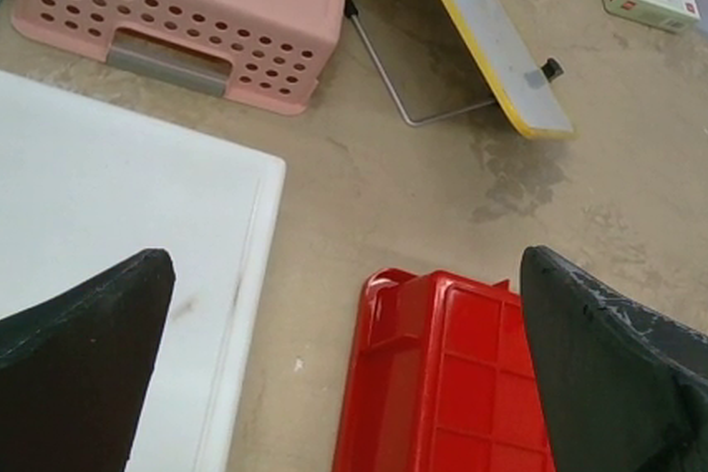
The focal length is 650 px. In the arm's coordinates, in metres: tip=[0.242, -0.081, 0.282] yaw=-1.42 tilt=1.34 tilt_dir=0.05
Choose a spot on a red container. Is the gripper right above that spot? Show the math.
Red container: pixel (443, 456)
Spot straight below the gripper: (193, 380)
Offset right in the picture ≈ 0.137 m
Offset up in the picture ≈ -0.029 m
Picture right, in the arm's axes = (cos(yaw), sin(yaw)) = (cos(-1.42), sin(-1.42)) = (0.150, -0.989)
Picture up, in the arm's axes = (-sin(yaw), cos(yaw)) = (0.989, 0.150)
Move = offset right × picture right + offset up × picture up = 0.137 × (0.150, -0.989) + (-0.029) × (0.989, 0.150) = (-0.008, -0.140) m
Goal = tip + move = (0.242, -0.081) + (-0.008, -0.140) = (0.234, -0.221) m
Distance to move = √((-0.008)² + (-0.140)²) = 0.140 m
Lined up (within 0.02 m)? 0.140 ≥ 0.02, so no
